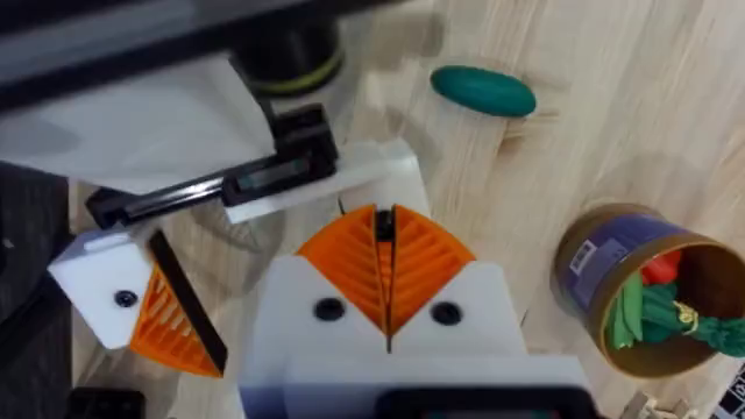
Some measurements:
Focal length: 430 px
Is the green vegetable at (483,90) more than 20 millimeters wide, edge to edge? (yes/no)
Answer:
yes
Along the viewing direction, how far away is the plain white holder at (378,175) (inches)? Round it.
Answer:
8 inches
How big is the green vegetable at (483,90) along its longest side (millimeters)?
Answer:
91 millimeters
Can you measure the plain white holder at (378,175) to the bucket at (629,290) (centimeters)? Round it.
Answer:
28 centimeters
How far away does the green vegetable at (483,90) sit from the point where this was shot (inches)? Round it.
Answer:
13 inches
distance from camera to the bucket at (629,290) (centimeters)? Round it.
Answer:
36 centimeters
